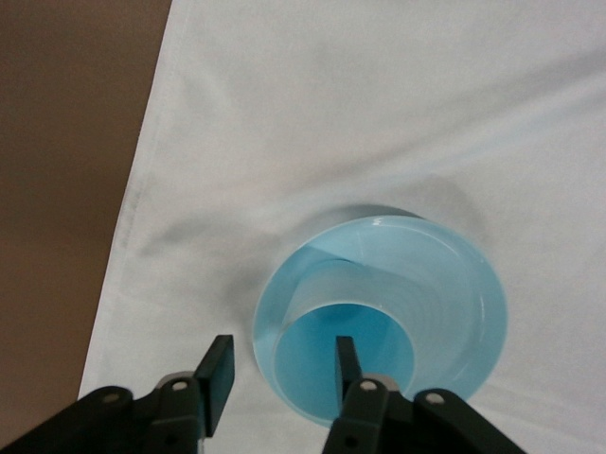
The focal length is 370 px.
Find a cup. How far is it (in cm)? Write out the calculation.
Location: (401, 284)
Endpoints: (254, 340), (502, 290)
Apparent span = √((502 − 254)² + (340 − 290)²) = 253 px
True span ≈ 19.0 cm
Distance = focal length × true span ÷ apparent span = 370 × 19.0 ÷ 253 = 27.8 cm
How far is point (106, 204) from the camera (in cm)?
25.3
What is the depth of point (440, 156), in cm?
24.5
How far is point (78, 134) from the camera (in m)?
0.238
